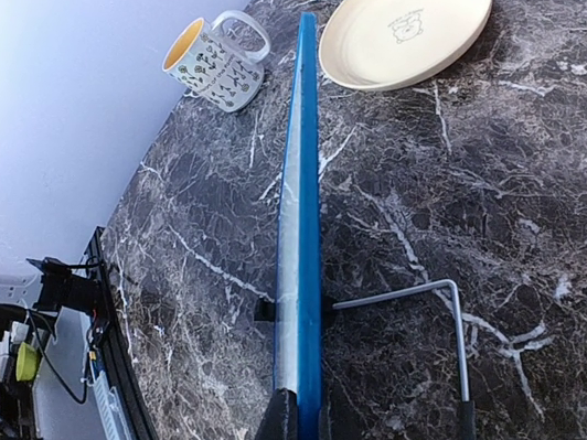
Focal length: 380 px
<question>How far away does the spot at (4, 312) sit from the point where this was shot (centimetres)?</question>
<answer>Estimated at 71.9 centimetres.</answer>
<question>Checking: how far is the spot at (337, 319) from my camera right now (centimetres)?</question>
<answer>I'd estimate 28.5 centimetres.</answer>
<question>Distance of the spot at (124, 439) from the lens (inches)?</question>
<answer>Around 16.8 inches.</answer>
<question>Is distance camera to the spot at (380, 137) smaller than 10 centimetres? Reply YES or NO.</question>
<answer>NO</answer>
